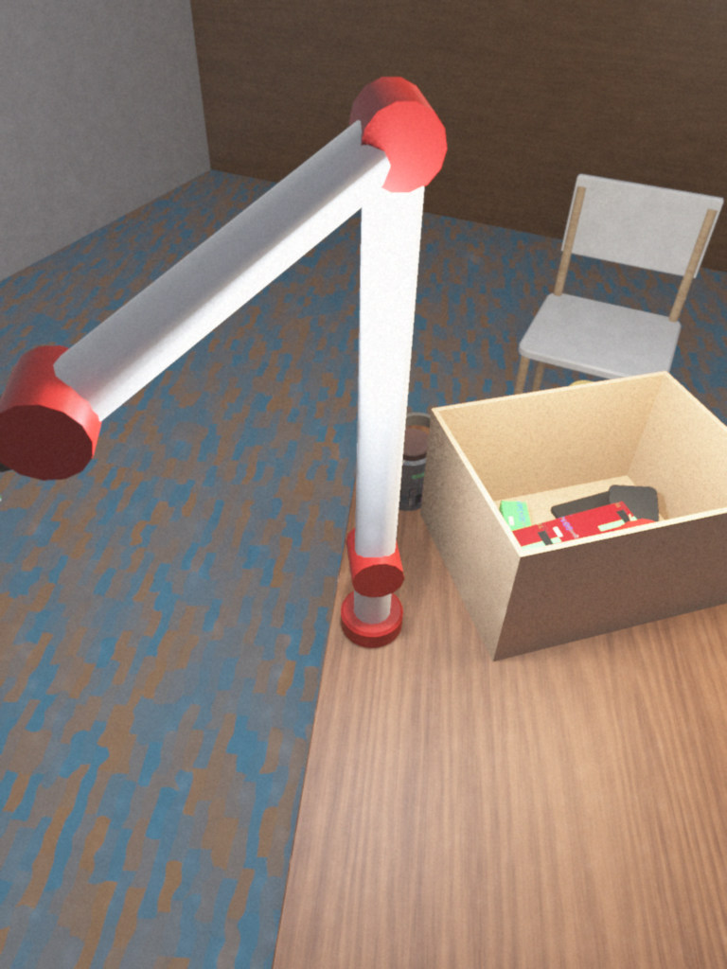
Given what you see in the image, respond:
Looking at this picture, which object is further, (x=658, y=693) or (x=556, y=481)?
(x=556, y=481)

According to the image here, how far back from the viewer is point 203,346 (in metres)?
2.947

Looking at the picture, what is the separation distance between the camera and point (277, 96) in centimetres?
402.4

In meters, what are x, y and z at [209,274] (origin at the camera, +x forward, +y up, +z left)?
(0.505, 0.152, 0.111)

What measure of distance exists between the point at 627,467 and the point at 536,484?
179 mm

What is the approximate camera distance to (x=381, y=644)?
0.975 m

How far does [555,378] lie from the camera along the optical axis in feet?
9.268

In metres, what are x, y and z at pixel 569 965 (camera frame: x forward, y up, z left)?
(0.708, -0.488, -0.209)

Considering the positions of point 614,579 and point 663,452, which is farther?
point 663,452

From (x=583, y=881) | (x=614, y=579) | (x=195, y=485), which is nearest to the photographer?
(x=583, y=881)

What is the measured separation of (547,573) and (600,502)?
1.269 feet

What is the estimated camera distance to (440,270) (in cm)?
352.2

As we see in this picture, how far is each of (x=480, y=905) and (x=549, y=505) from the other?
0.641 meters

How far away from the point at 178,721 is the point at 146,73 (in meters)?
3.560

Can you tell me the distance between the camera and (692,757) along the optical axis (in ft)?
2.864

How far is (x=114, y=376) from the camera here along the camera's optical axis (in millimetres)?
494

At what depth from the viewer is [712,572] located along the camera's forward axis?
0.977 m

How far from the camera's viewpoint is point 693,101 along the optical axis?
319.2 cm

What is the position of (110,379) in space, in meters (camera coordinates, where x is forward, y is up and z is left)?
(0.493, 0.074, 0.179)

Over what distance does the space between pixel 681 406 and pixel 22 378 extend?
95.0cm

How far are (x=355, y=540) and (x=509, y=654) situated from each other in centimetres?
28.1

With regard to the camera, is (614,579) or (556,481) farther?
(556,481)

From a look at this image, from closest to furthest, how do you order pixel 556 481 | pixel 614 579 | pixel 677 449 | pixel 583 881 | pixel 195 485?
pixel 583 881, pixel 614 579, pixel 677 449, pixel 556 481, pixel 195 485
